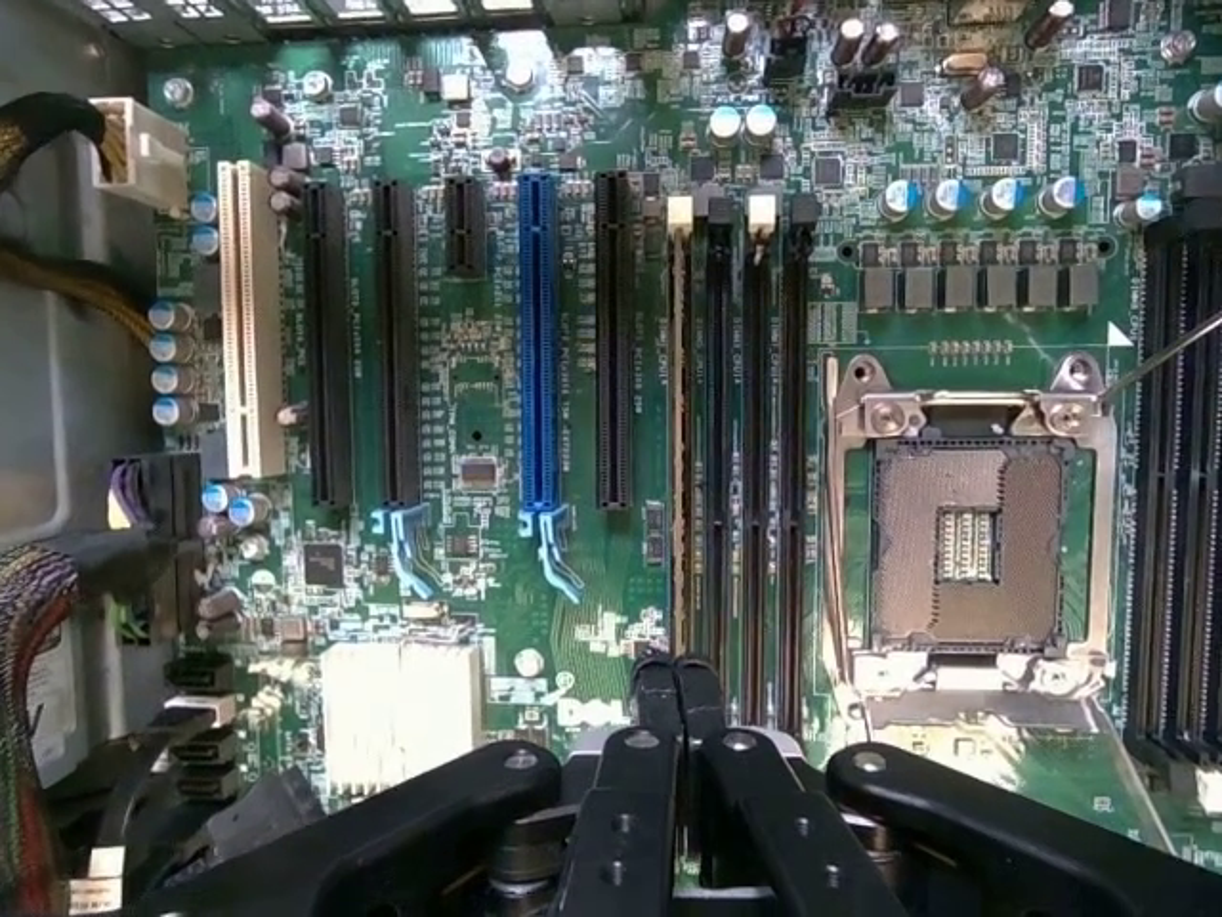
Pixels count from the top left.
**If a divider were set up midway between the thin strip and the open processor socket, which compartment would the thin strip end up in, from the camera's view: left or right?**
left

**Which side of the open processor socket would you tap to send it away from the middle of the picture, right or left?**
left

